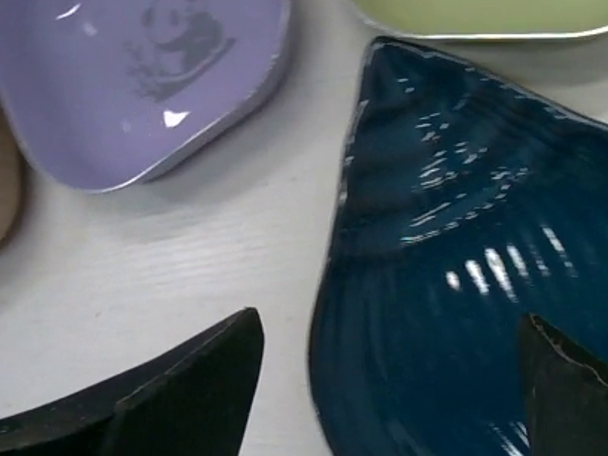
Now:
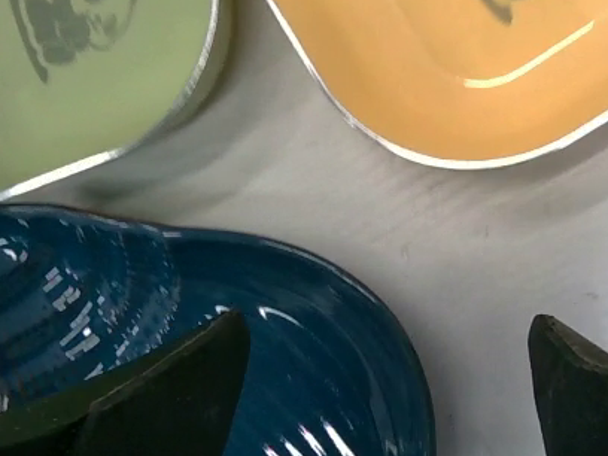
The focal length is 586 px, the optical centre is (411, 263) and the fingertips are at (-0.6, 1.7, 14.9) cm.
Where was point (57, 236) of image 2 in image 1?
[448, 85]
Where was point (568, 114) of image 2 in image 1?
out of view
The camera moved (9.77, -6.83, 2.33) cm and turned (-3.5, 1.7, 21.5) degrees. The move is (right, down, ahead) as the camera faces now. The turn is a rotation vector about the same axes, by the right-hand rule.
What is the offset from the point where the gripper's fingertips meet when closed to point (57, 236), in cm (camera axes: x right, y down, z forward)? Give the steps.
In image 1: (448, 85)
Lens distortion: small
Without the rotation = (448, 85) rotated by (3.5, -1.7, -21.5) degrees = (356, 48)
Parallax in x = 356 − 57 = 299 px
Pixels from centre = 356 − 411 = -55 px
Depth = (focal length × move right − pixels from centre × move ahead) ÷ parallax = (586 × 9.77 − (-55) × 2.33) ÷ 299 = (5725.22 − (-128.15)) ÷ 299 = 5853.37 ÷ 299 = 19.6 cm
Right of the camera ≈ -12.0 cm
Down from the camera ≈ -0.9 cm
From the fingertips = (right, down, depth) − fingertips = (-12.0, -0.9, 19.6) − (-0.6, 1.7, 14.9) = (-11.4, -2.6, 4.7) cm
If I closed now, would that point be between the fingertips? no
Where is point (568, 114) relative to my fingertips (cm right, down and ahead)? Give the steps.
In image 1: out of view, so can't triangulate
Depth by eye ≈ 16.5 cm
Right of the camera = (x − centre x) × depth ÷ focal length = (568 − 411) × 16.5 ÷ 586 = 4.4 cm
Down from the camera = (y − centre y) × depth ÷ focal length = (114 − 263) × 16.5 ÷ 586 = -4.2 cm
From the fingertips = (right, down, depth) − fingertips = (4.4, -4.2, 16.5) − (-0.6, 1.7, 14.9) = (5.0, -5.9, 1.6) cm
If I closed now, would that point be between the fingertips? no
